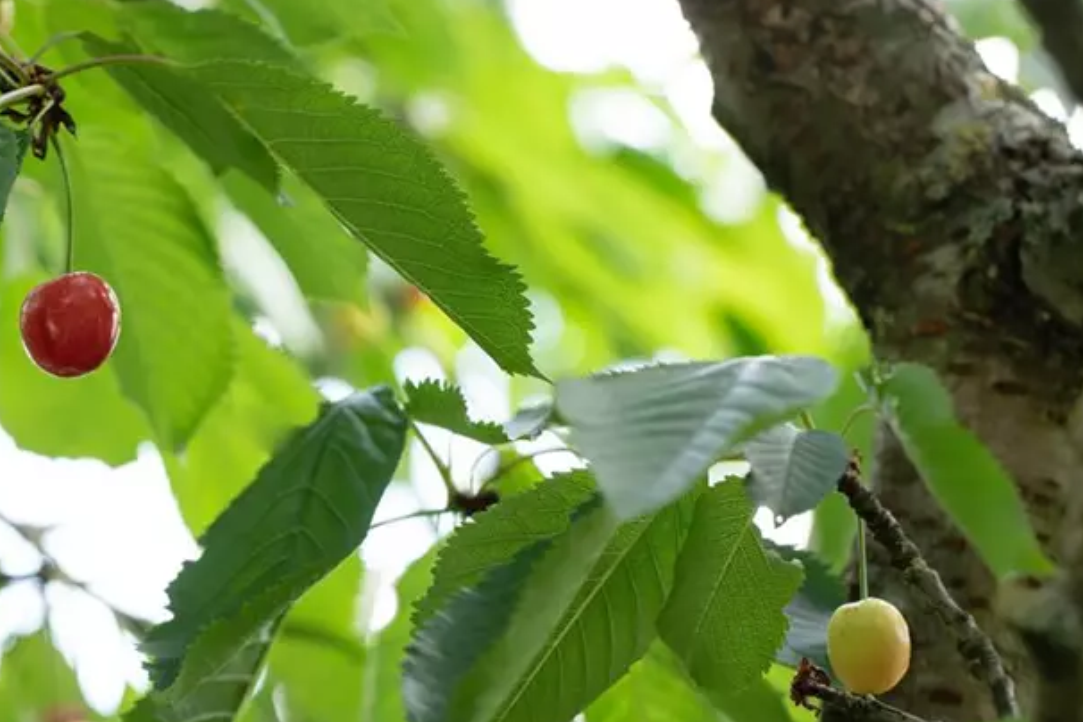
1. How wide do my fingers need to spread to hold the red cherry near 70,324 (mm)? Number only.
23
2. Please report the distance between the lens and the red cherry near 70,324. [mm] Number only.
552
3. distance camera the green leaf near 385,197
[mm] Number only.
492
